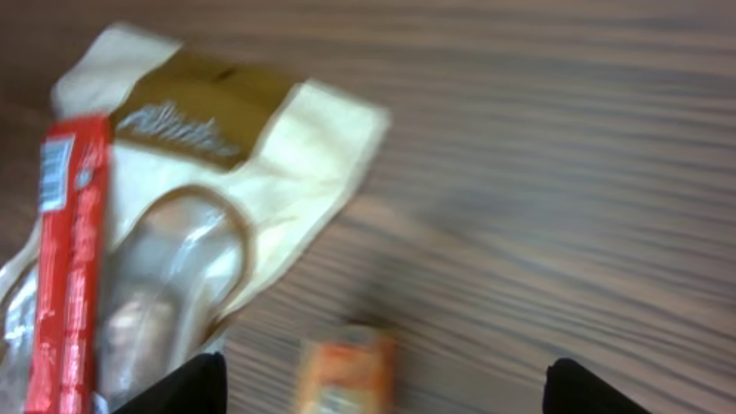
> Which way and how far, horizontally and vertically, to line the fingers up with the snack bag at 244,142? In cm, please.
6.5 left and 0.9 up
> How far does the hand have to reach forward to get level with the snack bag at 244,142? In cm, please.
13.0
